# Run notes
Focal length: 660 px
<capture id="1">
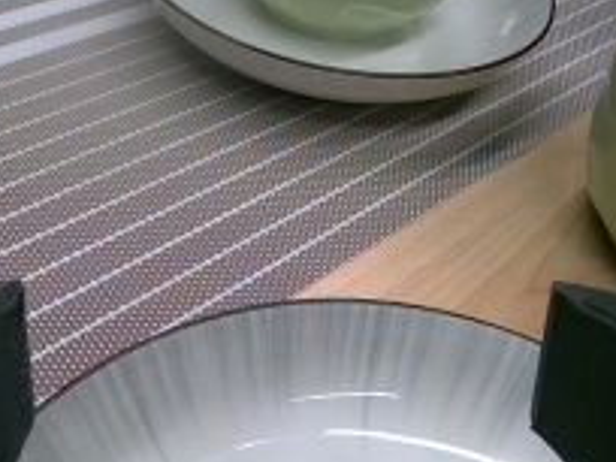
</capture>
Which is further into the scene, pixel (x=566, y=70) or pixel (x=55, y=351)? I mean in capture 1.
Pixel (x=566, y=70)
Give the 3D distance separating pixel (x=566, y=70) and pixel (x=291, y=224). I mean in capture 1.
About 18cm
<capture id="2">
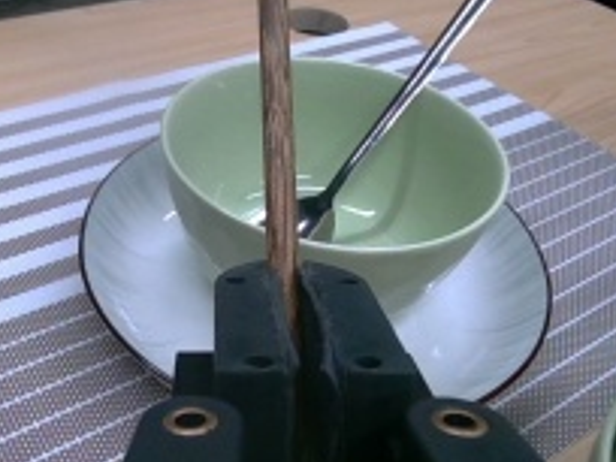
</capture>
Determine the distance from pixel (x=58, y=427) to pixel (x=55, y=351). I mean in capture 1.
About 5cm
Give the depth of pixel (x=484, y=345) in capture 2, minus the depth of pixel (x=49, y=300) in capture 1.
7cm
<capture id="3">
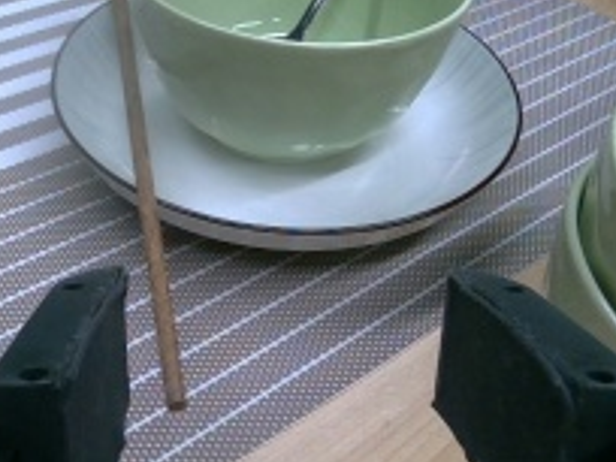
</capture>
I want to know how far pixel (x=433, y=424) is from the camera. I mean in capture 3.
About 20cm
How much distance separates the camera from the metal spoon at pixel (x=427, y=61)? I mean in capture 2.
About 28cm
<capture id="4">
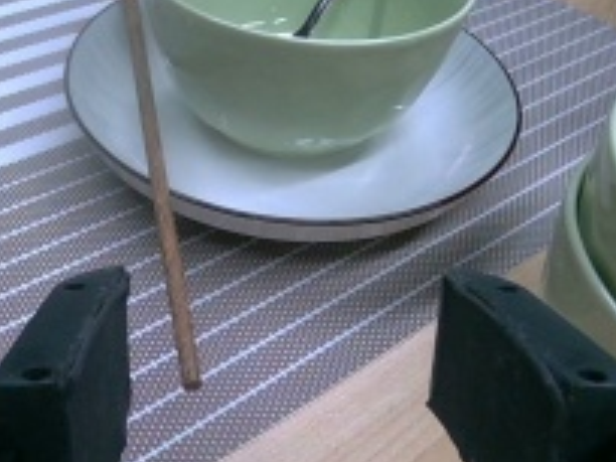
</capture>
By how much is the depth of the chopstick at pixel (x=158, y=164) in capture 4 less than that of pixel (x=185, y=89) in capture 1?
5cm
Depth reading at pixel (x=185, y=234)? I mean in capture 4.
About 24cm
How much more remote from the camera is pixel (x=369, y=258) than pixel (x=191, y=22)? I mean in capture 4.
About 4cm
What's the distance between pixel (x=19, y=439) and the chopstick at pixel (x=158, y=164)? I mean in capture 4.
About 15cm
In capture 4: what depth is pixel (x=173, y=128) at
About 27cm
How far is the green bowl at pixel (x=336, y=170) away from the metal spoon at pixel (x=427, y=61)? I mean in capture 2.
About 6cm
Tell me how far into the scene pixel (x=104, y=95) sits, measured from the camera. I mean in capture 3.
About 27cm
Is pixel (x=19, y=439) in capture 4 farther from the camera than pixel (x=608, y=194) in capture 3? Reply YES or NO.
NO
